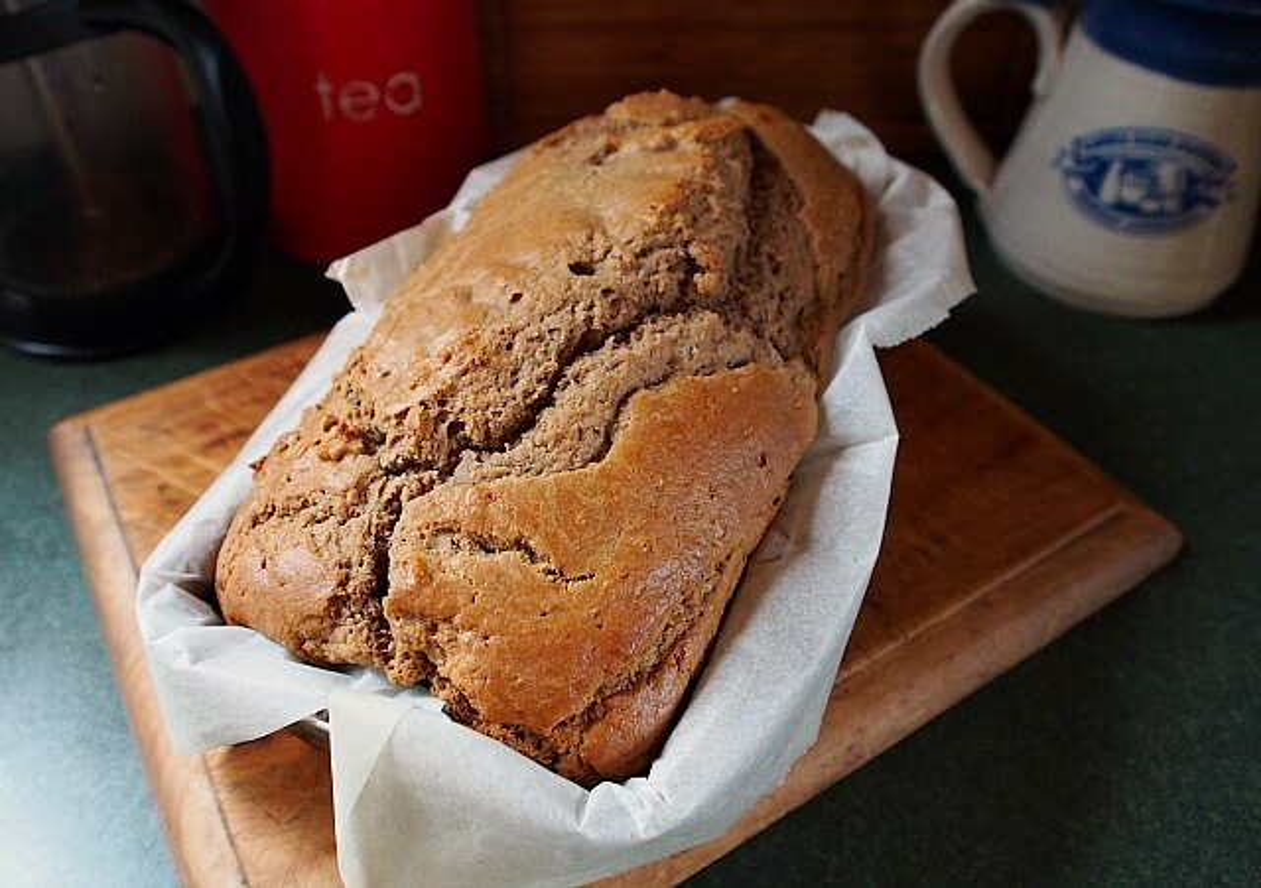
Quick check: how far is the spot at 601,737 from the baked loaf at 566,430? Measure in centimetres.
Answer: Around 8.6 centimetres.
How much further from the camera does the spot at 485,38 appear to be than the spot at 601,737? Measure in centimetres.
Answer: Around 20.9 centimetres.
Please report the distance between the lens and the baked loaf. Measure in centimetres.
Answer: Around 48.0 centimetres.
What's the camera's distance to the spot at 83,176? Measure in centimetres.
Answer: Around 60.7 centimetres.
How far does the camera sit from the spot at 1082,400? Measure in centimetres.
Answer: Around 64.4 centimetres.
